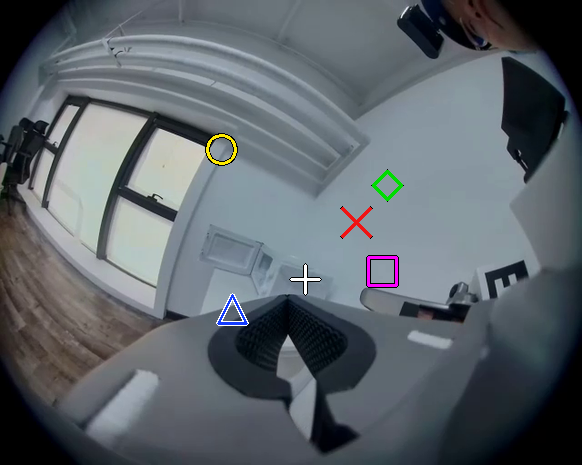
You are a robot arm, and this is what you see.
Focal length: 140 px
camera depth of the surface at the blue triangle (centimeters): 8
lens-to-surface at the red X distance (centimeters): 76
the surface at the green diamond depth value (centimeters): 64
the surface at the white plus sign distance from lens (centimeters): 56
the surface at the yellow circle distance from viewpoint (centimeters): 94
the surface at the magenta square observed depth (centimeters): 52
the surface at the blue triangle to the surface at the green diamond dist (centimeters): 86
